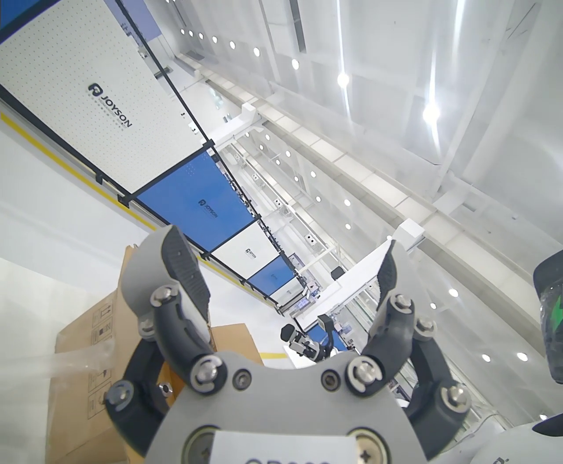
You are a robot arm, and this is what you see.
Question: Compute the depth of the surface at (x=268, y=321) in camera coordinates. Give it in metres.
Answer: 4.531 metres

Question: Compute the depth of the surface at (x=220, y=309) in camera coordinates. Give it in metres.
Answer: 2.763 metres

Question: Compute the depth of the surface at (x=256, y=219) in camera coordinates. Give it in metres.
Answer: 3.598 metres

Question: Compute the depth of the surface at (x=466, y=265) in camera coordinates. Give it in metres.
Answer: 6.958 metres

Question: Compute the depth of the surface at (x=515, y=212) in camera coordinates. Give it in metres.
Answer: 6.358 metres

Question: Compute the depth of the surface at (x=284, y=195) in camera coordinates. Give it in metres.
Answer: 12.361 metres

